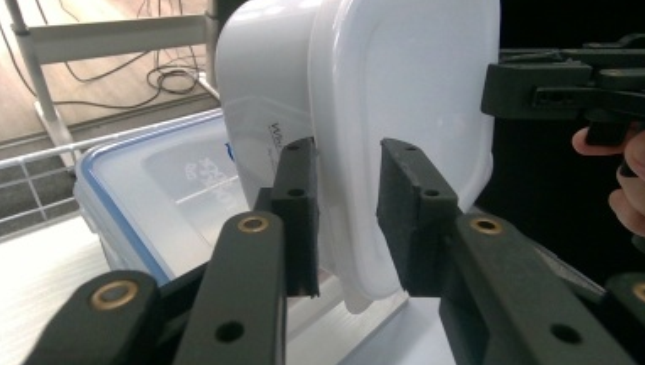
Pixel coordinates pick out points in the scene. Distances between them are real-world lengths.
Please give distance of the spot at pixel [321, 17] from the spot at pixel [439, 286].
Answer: They're about 8.1 cm apart.
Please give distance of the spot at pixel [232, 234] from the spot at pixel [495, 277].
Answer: They're about 4.8 cm apart.
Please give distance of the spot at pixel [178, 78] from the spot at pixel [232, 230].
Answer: They're about 214.7 cm apart.
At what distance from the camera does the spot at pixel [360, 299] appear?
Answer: Around 16.1 cm.
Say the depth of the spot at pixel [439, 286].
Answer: The spot at pixel [439, 286] sits about 8.6 cm away.
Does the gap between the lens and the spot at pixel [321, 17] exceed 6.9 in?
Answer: No.
